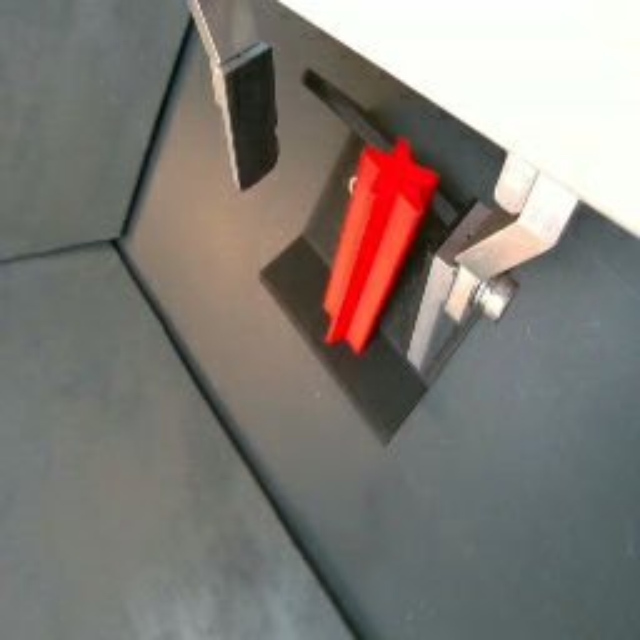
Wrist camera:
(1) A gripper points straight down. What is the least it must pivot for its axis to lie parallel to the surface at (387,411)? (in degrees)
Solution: 39°
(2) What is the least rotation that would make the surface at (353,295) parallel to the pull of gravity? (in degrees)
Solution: 23°
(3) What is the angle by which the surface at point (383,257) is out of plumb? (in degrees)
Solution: 53°
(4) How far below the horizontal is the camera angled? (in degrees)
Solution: 59°
